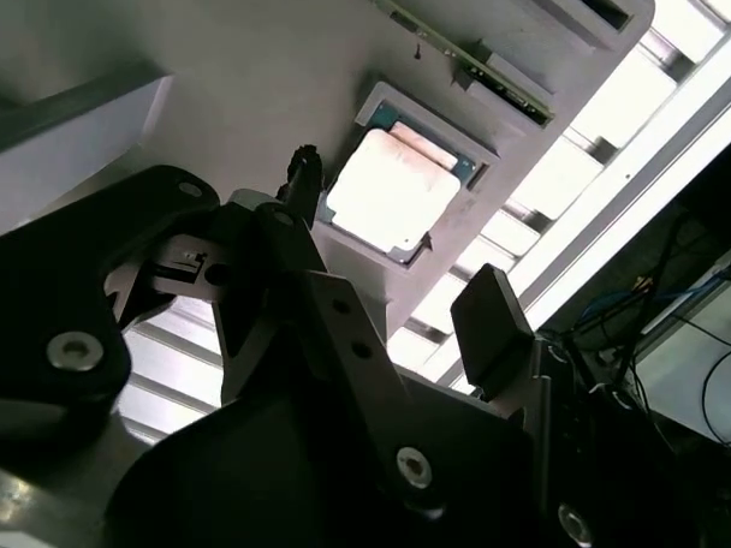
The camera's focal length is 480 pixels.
Can you tell me which is farther away, the spot at (391,304) or the spot at (295,239)? Answer: spot at (391,304)
Of the two, the spot at (595,216) and the spot at (469,123), which is closest to the camera? Answer: spot at (469,123)
How far is the spot at (19,206) from where the picture was taken? [mm] Number only. Answer: 120
What depth does the camera see the spot at (5,196) at? [mm] Number only. Answer: 110
how far apart the spot at (198,65) and the spot at (295,239)
[mm] Number only. Answer: 110
how far is it the spot at (5,196) to the spot at (391,304)
[mm] Number only. Answer: 164
